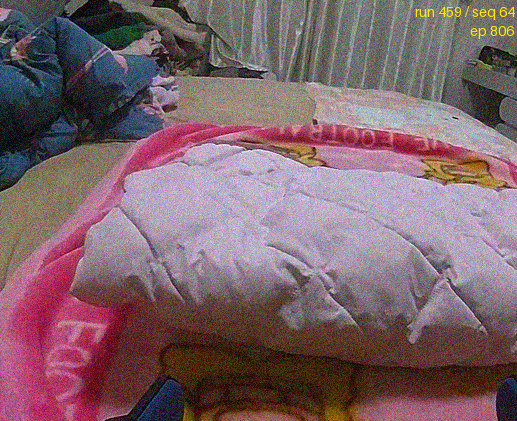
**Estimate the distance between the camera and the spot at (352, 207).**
Roughly 11.8 inches from the viewpoint.

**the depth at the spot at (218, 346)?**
Estimated at 11.9 inches.

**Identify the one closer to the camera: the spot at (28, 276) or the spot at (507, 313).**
The spot at (507, 313) is closer.

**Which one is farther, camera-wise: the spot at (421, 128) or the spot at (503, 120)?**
I'd go with the spot at (503, 120).

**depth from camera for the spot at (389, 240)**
Close to 10.4 inches.

